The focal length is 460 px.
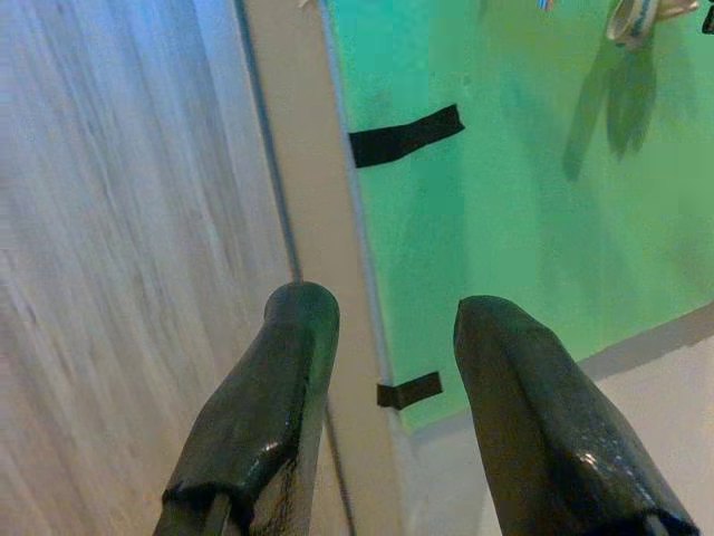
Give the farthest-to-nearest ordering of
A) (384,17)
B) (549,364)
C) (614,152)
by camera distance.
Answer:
(614,152) > (384,17) > (549,364)

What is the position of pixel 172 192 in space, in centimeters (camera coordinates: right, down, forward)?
(-13.4, -5.4, 31.6)

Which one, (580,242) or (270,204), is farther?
(270,204)

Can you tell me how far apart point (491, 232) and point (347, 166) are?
0.262 feet

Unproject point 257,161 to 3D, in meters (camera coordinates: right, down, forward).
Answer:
(-0.077, -0.080, 0.334)

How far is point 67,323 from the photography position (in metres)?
0.32

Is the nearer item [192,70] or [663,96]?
[663,96]

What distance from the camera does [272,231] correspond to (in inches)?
13.94

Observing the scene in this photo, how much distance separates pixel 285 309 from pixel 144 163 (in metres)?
0.27

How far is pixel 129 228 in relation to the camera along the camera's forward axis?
0.31m

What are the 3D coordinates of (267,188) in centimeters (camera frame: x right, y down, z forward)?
(-7.1, -6.2, 34.2)

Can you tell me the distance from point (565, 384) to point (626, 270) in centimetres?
24.2

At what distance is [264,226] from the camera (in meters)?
0.35

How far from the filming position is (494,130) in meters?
0.21

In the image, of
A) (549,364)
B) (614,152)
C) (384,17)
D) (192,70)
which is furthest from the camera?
(192,70)

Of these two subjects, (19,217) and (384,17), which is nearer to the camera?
(384,17)

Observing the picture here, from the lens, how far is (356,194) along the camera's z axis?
0.694ft

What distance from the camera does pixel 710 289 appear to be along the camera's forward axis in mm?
304

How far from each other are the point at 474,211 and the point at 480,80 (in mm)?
60

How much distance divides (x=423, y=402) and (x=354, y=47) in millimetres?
187

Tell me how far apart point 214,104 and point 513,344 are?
29.8 centimetres

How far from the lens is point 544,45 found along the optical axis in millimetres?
205

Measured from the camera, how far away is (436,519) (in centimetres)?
31.0
